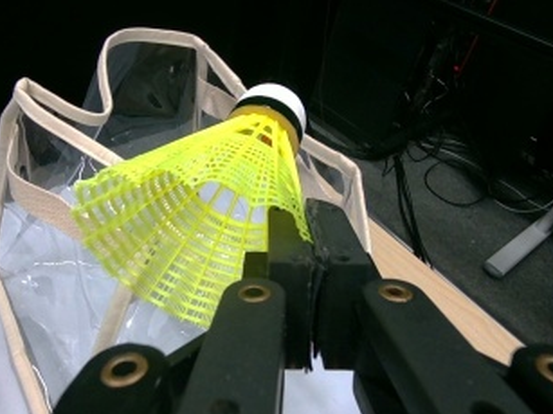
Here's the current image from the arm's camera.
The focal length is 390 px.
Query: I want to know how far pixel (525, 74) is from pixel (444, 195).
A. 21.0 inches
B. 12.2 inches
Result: A
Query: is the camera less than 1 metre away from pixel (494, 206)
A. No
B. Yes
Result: A
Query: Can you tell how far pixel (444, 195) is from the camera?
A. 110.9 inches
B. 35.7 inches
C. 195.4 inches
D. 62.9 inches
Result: D
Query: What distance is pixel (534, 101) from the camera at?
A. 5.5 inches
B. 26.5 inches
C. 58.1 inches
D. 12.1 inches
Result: C
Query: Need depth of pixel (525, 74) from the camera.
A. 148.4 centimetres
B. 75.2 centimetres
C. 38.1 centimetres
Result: A
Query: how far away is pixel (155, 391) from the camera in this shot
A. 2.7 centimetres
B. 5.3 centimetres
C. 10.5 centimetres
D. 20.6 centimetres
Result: B
